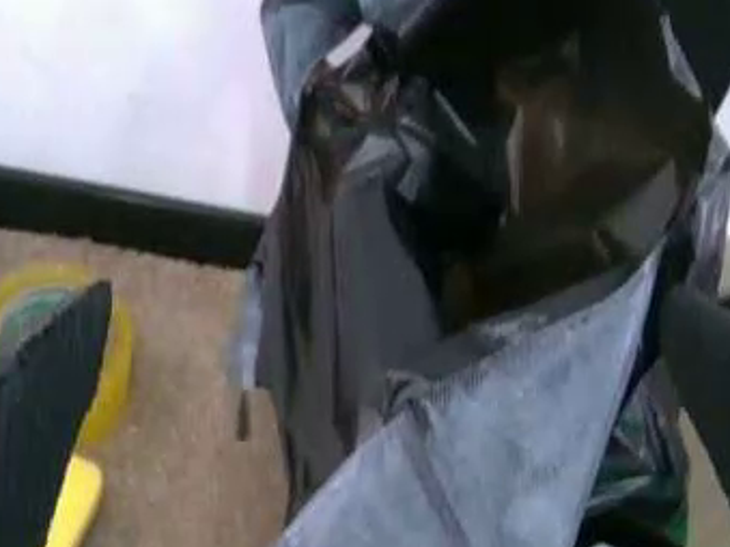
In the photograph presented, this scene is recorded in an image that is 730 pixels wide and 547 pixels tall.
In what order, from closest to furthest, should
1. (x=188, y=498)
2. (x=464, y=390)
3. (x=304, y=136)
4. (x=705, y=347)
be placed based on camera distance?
1. (x=705, y=347)
2. (x=464, y=390)
3. (x=304, y=136)
4. (x=188, y=498)

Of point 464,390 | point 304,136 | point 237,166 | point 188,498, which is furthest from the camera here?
point 237,166

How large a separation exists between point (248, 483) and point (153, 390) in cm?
10.4

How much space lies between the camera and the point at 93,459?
52.9 cm

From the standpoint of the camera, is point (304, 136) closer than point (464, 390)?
No

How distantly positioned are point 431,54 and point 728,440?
30.2 centimetres

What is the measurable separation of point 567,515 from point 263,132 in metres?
0.48

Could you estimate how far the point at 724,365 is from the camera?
0.11 m

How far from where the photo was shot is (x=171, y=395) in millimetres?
585

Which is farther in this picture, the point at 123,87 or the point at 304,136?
the point at 123,87

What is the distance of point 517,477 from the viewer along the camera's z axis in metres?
0.19

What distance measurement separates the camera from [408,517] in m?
0.20

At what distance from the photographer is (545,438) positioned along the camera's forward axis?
0.646ft

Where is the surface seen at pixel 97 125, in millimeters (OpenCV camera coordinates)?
(-234, -97, 604)

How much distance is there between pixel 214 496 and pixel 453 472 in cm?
38.8

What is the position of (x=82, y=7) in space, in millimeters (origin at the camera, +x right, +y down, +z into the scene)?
(-225, -159, 551)

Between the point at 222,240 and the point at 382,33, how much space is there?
32.3 centimetres

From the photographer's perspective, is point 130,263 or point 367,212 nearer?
point 367,212

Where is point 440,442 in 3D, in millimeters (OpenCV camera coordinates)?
(21, 35, 193)

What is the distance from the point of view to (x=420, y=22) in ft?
1.25

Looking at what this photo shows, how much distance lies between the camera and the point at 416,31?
383 millimetres

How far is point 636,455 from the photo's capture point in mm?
236

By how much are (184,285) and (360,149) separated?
0.37 metres
